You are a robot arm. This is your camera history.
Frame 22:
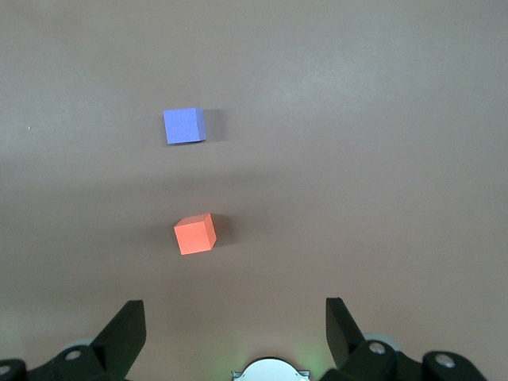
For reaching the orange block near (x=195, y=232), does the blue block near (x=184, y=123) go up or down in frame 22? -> Down
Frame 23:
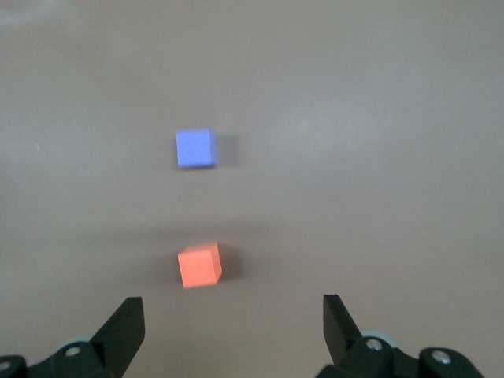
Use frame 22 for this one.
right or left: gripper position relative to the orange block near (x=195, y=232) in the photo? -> Right
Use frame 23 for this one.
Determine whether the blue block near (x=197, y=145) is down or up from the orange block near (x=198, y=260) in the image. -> Up
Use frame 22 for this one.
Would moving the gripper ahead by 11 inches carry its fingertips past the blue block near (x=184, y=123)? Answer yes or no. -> No
